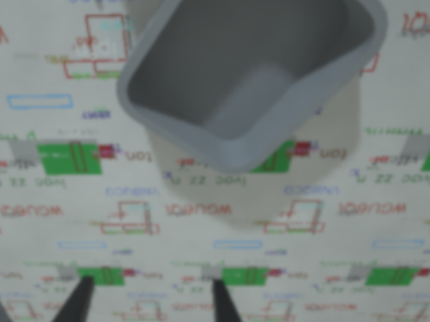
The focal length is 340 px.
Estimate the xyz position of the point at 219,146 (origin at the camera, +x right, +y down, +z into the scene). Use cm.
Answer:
(0.3, -1.2, 27.2)

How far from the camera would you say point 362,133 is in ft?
0.964

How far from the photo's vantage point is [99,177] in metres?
0.300

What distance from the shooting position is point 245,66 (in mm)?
250

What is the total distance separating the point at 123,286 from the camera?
39.4 cm

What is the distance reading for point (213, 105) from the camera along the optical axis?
0.265 metres

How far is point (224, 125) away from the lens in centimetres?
27.6

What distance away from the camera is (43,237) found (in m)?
0.339

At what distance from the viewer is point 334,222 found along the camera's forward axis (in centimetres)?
35.2

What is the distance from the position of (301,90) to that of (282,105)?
18 mm

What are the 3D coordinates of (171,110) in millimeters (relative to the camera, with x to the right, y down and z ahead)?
(-35, -39, 259)

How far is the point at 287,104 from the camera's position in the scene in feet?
0.834

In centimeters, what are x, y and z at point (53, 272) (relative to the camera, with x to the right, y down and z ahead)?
(-19.1, 13.1, 37.2)
